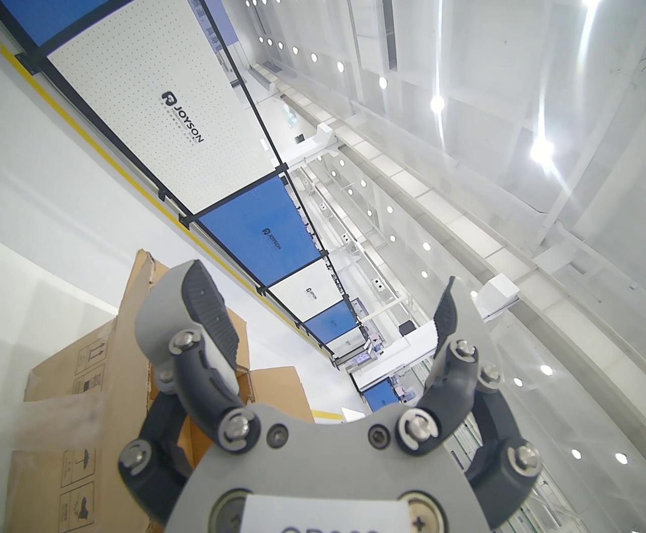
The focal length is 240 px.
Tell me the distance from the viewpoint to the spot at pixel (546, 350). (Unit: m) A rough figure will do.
Close to 4.91 m.

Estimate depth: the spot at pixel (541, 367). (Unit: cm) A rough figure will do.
The spot at pixel (541, 367) sits about 524 cm away.

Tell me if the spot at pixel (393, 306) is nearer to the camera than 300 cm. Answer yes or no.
no

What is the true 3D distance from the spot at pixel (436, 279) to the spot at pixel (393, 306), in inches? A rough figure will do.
Roughly 64 in in a straight line.

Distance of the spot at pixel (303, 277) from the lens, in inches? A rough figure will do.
143 in, roughly.

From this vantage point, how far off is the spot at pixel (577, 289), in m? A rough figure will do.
The spot at pixel (577, 289) sits about 4.32 m away.

